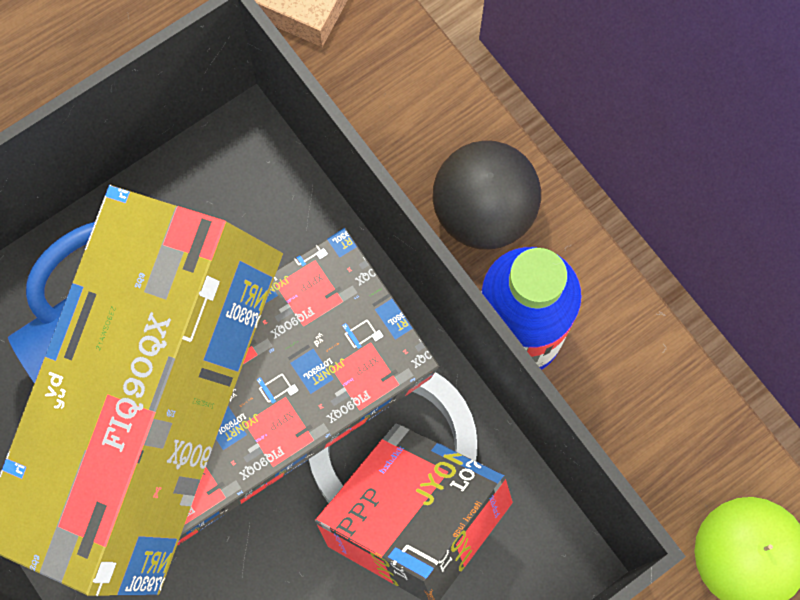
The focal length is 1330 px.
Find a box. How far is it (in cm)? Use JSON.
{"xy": [415, 512], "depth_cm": 72.2}
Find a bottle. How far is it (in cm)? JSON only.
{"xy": [534, 299], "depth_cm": 70.3}
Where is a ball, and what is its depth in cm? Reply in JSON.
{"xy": [486, 195], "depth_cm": 78.0}
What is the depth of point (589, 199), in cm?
182.7
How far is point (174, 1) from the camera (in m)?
0.89
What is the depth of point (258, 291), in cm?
68.4
